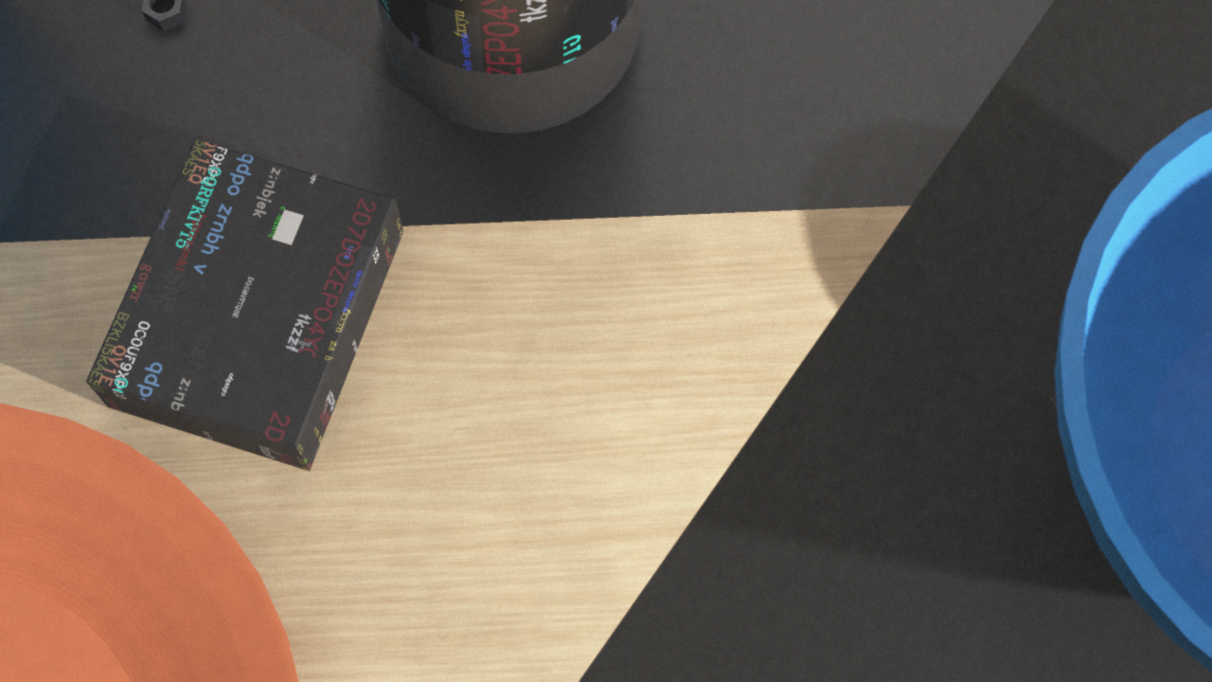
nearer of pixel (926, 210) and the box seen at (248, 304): pixel (926, 210)
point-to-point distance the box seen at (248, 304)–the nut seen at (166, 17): 0.120m
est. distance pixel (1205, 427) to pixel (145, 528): 0.330m
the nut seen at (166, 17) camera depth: 0.559m
